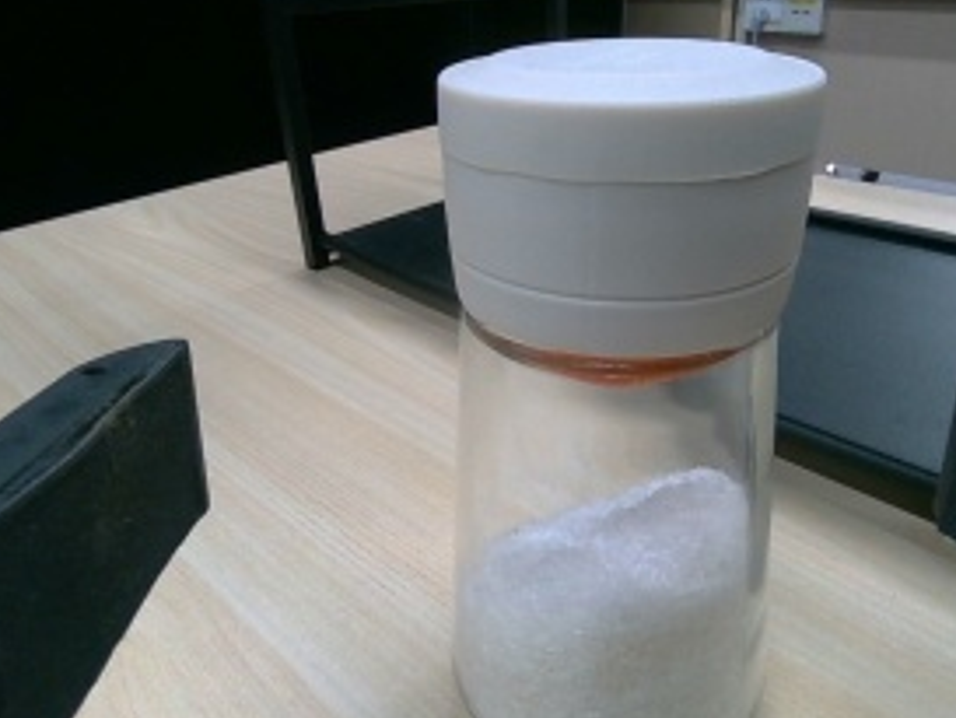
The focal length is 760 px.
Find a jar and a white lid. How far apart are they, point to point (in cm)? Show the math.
Jar: at (628, 145), depth ≈ 9.5 cm
White lid: at (614, 267), depth ≈ 10.3 cm
Gap in the image plane ≈ 1.5 cm
Depth gap = 10.3 - 9.5 = 0.8 cm
Total distance = √(gap in the image plane² + depth gap²) = √(1.5² + 0.8²) = 1.7 cm
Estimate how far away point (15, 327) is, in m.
0.37
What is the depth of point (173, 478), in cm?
8.5
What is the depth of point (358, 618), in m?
0.20
